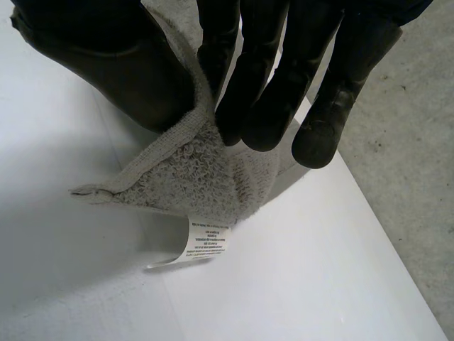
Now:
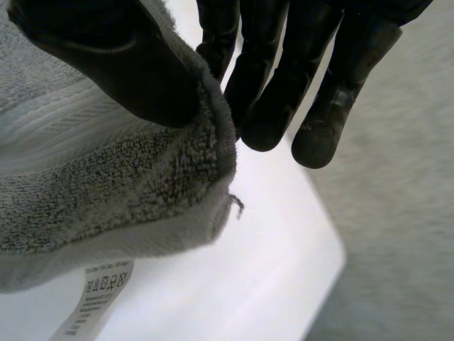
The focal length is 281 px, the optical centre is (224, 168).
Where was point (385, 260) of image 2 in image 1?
out of view
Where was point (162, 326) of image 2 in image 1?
out of view
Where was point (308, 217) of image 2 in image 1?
[419, 315]
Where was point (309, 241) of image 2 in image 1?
out of view
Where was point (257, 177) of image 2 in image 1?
[363, 259]
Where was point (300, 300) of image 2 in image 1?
out of view
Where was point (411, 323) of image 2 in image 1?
out of view
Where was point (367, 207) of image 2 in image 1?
out of view
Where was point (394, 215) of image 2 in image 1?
out of view
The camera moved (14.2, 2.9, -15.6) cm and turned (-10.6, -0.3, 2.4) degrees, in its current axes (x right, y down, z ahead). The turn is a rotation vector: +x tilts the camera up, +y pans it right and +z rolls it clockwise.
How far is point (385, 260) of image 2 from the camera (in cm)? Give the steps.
Match in image 1: out of view, so can't triangulate
Depth ≈ 67.2 cm
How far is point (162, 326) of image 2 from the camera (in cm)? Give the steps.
Match in image 1: out of view, so can't triangulate
Depth ≈ 32.6 cm
